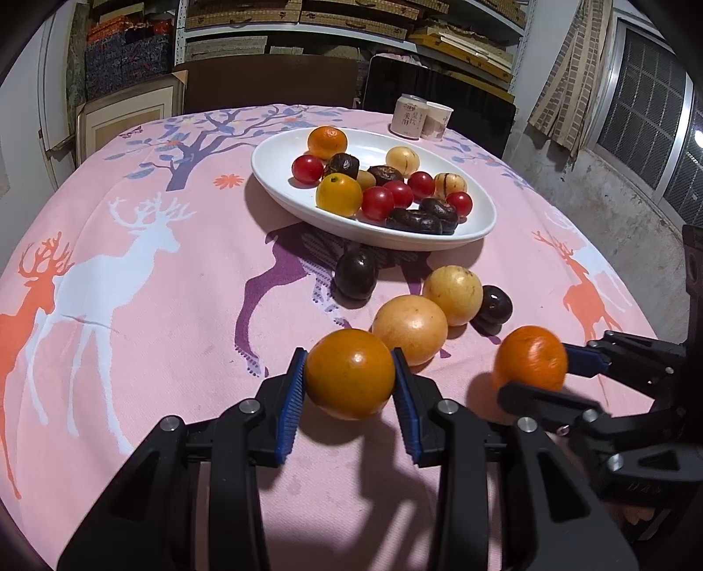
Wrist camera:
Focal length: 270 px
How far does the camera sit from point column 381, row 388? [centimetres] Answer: Around 9.6 cm.
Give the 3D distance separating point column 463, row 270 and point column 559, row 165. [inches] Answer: That's roughly 64.7 in.
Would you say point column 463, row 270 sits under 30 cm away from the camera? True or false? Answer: true
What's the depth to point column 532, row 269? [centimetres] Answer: Somewhere near 24.5 cm.
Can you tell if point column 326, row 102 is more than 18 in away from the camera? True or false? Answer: true
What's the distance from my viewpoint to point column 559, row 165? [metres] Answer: Looks like 1.083 m.
